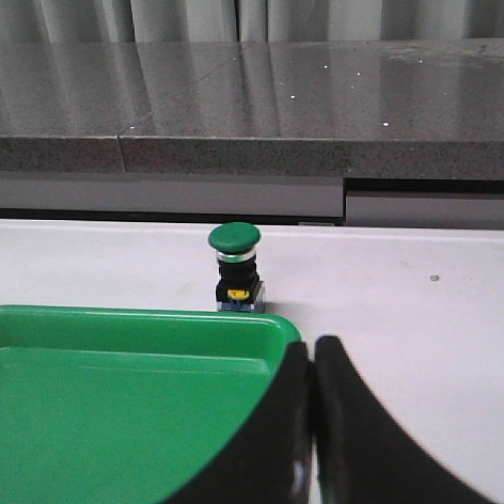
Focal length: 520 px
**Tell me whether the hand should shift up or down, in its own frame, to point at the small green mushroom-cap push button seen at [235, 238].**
You'd move down.

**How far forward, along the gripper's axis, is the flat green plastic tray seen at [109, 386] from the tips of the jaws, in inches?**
About 7.9 inches, forward only.

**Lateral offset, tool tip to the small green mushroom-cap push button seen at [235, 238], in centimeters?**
Approximately 5.8 centimeters to the left.

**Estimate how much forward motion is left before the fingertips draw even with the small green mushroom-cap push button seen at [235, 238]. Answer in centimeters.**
Roughly 25.7 centimeters.

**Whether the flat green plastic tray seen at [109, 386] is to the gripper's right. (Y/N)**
N

